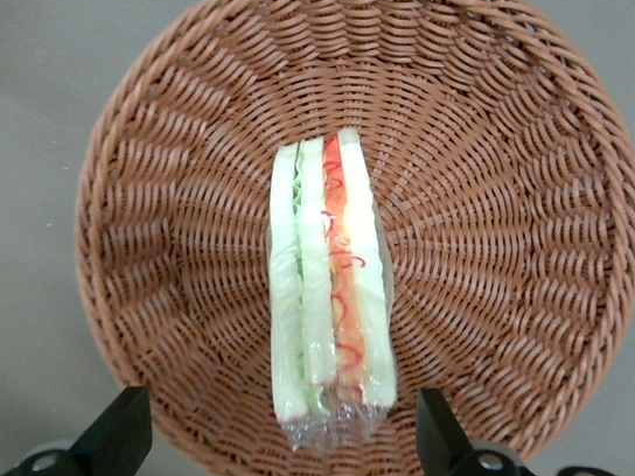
The range from the camera to the reddish-brown wicker basket at pixel [179, 140] is 26.2 centimeters.
The range from the camera to the sandwich at pixel [329, 303] is 17.9 centimeters.
The range from the camera to point [41, 295] is 29.8 centimeters.
The range from the camera to point [522, 302] is 27.3 centimeters.
The range from the camera to point [597, 145] is 22.3 centimeters.
The range from the camera to point [557, 155] is 24.1 centimeters.
The z-distance from the camera to point [459, 308] is 27.2 centimeters.
